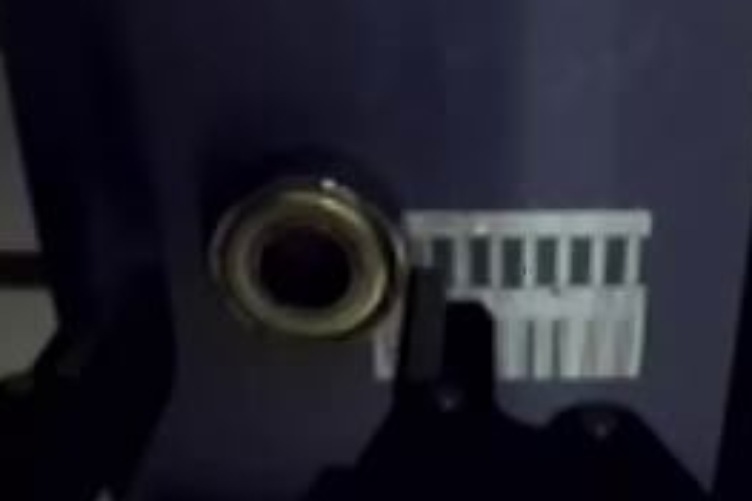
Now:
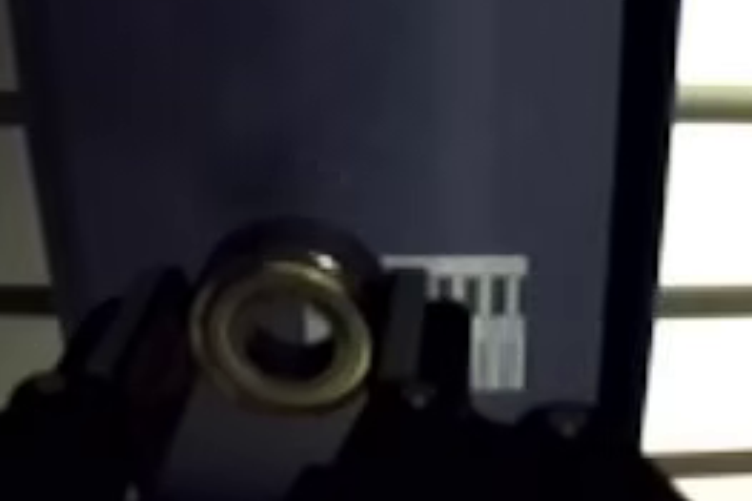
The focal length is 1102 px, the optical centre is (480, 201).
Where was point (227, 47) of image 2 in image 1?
out of view
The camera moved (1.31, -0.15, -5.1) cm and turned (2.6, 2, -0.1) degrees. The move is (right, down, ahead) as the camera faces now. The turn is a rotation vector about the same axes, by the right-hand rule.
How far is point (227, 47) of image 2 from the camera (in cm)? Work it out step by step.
Same point in image 1: out of view, so can't triangulate
Depth by eye ≈ 22.0 cm
